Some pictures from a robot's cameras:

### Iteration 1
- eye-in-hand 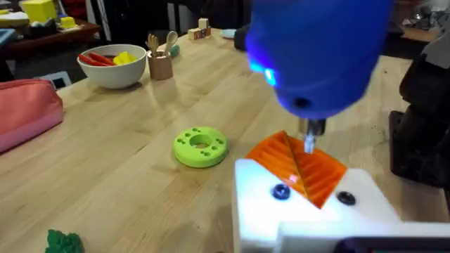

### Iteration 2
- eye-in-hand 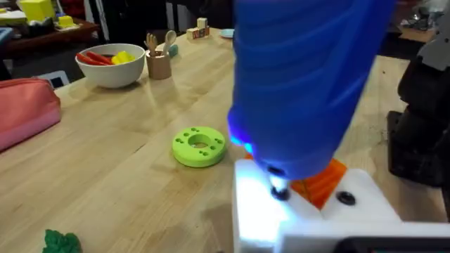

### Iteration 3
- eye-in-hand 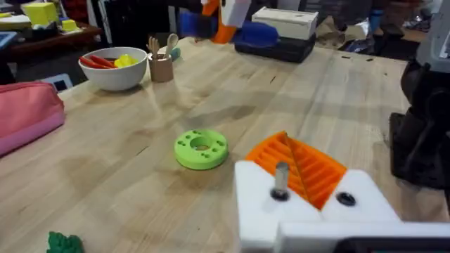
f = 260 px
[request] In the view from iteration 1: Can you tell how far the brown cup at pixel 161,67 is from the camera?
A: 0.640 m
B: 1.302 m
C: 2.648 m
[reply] A
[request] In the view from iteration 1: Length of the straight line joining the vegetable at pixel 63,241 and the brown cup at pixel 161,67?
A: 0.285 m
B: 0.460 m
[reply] B
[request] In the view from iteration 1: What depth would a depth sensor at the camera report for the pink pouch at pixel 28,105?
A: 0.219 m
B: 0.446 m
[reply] B
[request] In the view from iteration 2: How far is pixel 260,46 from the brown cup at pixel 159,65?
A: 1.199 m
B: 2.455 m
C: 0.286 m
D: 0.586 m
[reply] D
